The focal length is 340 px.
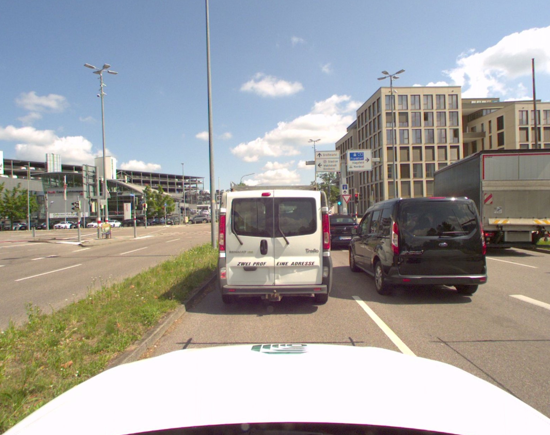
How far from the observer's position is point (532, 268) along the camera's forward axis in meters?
9.33

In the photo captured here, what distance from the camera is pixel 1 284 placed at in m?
8.66

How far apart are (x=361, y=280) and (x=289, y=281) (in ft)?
10.5

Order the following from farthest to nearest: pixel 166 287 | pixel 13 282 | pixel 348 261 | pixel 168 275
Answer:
pixel 348 261 > pixel 13 282 > pixel 168 275 > pixel 166 287

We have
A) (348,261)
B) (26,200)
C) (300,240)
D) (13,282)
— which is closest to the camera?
(300,240)

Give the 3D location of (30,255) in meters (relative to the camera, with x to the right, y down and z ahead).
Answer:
(-11.80, 1.82, 16.51)

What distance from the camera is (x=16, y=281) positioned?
29.5 ft

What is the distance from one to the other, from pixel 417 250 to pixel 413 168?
232 feet

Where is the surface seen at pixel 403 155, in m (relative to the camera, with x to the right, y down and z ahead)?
(26.41, -12.64, 70.29)

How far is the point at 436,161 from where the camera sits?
2780 inches

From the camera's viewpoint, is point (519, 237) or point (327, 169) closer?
point (519, 237)

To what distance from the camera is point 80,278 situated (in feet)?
29.8

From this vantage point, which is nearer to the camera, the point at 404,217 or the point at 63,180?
the point at 404,217

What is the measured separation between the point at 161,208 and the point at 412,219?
53743 millimetres

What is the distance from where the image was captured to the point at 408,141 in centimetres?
7069

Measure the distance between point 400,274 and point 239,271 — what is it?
273 centimetres

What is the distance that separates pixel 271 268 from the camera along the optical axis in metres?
5.32

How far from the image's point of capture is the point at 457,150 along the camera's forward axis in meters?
71.0

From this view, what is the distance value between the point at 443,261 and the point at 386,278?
987 mm

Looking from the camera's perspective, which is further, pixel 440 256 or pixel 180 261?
pixel 180 261

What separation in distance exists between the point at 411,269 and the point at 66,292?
6823 mm

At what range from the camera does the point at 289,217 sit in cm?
758

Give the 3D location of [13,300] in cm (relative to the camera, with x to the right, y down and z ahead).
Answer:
(-507, 158, 663)
